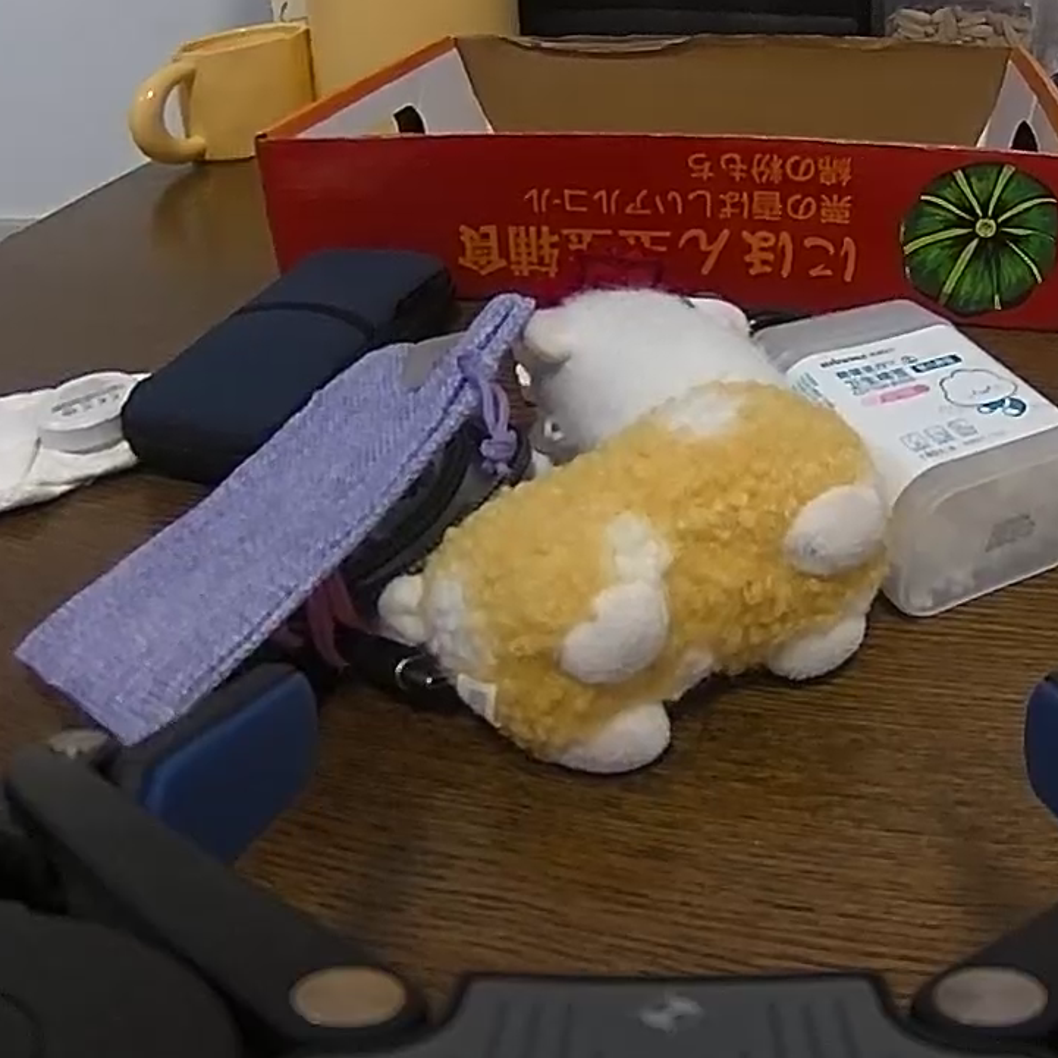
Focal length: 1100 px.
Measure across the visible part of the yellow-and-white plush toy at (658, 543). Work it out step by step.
Actual size: about 7.7 cm
Edges: (537, 478), (855, 649)
Size in pixels = sqrt((855 - 537)^2 + (649 - 478)^2) = 361 px
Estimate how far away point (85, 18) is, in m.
0.966
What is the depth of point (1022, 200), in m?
0.369
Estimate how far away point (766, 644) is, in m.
0.222
